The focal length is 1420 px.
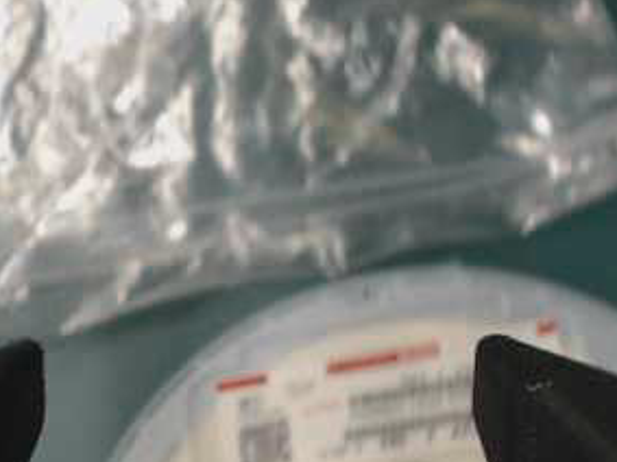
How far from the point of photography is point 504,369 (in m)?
0.136

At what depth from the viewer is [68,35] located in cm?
47.2

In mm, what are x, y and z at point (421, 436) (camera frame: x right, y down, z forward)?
(29, 53, 365)

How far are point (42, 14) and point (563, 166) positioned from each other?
7.33 inches

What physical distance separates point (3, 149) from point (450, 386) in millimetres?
170

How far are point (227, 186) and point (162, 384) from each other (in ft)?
0.219

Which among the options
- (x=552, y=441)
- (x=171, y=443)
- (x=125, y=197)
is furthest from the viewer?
(x=125, y=197)

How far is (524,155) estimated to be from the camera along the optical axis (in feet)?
1.347

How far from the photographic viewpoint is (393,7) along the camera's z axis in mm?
450

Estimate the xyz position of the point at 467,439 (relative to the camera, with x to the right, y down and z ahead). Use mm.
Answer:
(41, 53, 362)

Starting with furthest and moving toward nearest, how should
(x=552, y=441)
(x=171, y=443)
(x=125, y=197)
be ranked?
(x=125, y=197)
(x=171, y=443)
(x=552, y=441)

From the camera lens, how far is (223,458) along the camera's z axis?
37.1cm

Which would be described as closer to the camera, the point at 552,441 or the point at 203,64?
the point at 552,441

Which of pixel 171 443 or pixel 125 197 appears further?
pixel 125 197

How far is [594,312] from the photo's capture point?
1.237 feet

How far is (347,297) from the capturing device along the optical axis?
394mm

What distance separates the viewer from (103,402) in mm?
394

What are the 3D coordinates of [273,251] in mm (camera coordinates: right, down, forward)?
(-10, 6, 409)

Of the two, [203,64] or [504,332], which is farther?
[203,64]

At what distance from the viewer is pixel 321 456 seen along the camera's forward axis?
0.366 metres

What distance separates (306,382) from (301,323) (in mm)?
19

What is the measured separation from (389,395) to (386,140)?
8.6 centimetres
